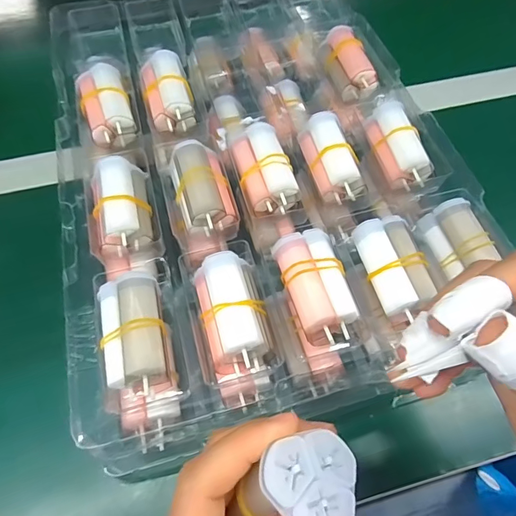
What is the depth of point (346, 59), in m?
0.336
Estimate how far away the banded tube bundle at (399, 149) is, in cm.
30.3
